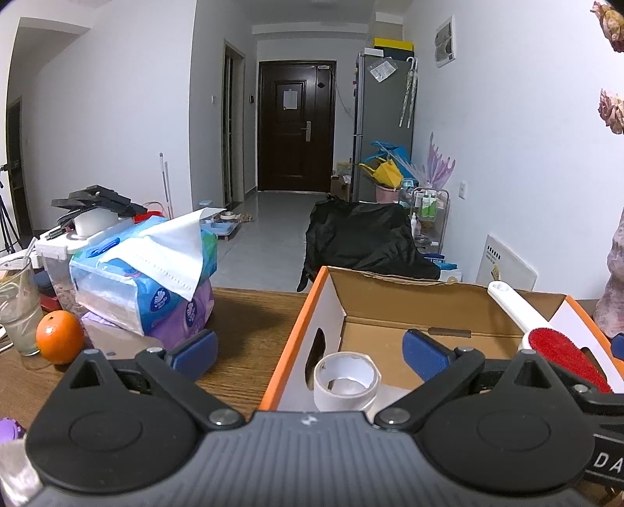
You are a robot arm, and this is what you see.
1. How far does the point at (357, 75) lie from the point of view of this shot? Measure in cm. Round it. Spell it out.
two hundred thirty-six centimetres
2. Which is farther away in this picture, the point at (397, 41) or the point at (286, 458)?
the point at (397, 41)
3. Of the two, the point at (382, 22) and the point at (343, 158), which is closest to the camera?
the point at (382, 22)
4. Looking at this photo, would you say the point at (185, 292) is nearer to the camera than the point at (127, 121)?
yep
